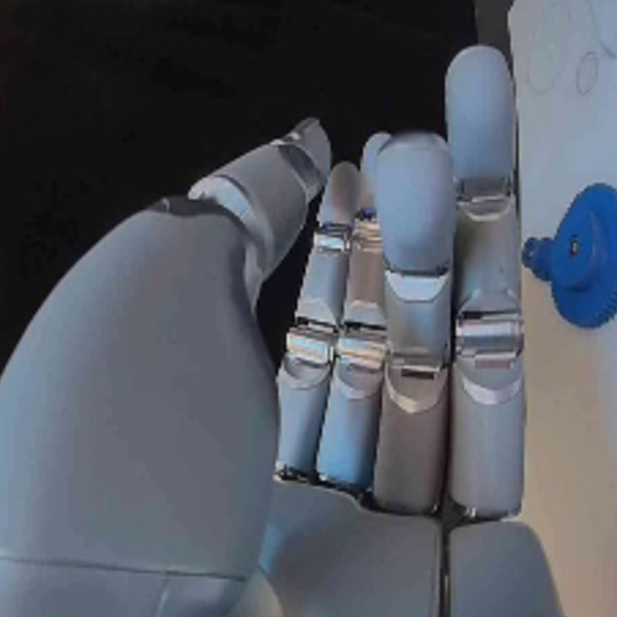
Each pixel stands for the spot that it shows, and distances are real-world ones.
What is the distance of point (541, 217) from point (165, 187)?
0.546m

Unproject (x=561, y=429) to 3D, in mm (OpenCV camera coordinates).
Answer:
(144, 56, 185)

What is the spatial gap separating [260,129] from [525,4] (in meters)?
0.450

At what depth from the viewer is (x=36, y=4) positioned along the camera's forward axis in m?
0.616

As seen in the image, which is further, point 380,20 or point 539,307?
point 380,20

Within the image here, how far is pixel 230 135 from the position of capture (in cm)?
59.9

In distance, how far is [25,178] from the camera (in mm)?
564

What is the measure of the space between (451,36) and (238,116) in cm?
44.7

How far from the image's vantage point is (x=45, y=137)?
576 millimetres

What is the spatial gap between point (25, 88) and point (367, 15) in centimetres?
73.3

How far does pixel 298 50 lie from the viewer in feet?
2.052

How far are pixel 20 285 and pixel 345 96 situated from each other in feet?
2.132

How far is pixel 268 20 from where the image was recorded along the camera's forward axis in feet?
2.067

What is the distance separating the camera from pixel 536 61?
234mm

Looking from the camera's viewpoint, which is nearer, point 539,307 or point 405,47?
point 539,307

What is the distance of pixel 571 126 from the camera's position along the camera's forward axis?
196 mm

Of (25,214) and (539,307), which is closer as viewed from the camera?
(539,307)

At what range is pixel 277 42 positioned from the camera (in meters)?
0.625

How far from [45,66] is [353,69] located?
0.651m

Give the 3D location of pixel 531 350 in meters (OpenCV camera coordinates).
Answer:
(0.147, 0.024, 0.227)

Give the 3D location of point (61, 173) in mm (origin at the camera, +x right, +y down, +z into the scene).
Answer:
(-454, -197, 570)
